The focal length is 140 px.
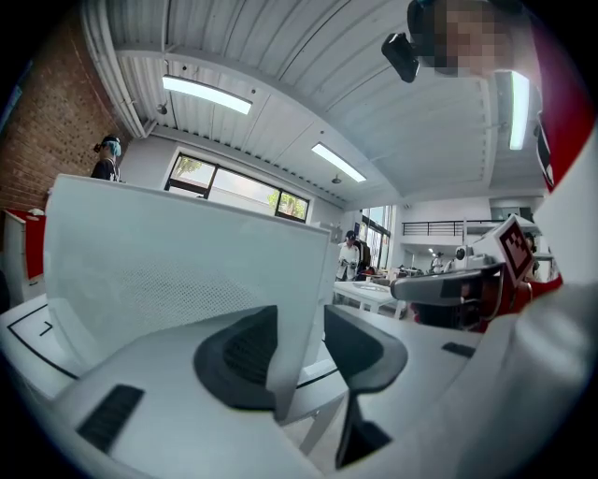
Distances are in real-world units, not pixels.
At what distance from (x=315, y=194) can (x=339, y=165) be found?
165.4cm

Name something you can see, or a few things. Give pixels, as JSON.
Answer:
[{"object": "door", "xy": [177, 272]}]

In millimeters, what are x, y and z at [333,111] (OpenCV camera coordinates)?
(435, -1665, 1452)

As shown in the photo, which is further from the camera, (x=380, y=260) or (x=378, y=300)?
(x=380, y=260)

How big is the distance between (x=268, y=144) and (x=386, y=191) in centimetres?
295.4

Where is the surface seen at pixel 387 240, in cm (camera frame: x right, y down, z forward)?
(375.1, 8.6, 549.7)

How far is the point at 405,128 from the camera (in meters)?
1.34

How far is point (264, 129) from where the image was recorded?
194.9 centimetres

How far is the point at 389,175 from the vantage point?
241.9cm

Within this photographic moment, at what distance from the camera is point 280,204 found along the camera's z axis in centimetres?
347.9

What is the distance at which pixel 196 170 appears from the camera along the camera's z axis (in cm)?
239.5

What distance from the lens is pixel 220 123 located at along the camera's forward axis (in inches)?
71.03

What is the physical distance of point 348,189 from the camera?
11.677 feet

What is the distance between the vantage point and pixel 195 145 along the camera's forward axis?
209.7cm

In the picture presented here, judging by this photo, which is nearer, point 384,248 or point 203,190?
point 203,190

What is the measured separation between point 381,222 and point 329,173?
4.03 meters

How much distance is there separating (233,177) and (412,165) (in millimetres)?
3641

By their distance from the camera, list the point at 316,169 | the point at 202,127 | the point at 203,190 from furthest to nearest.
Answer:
the point at 316,169, the point at 203,190, the point at 202,127
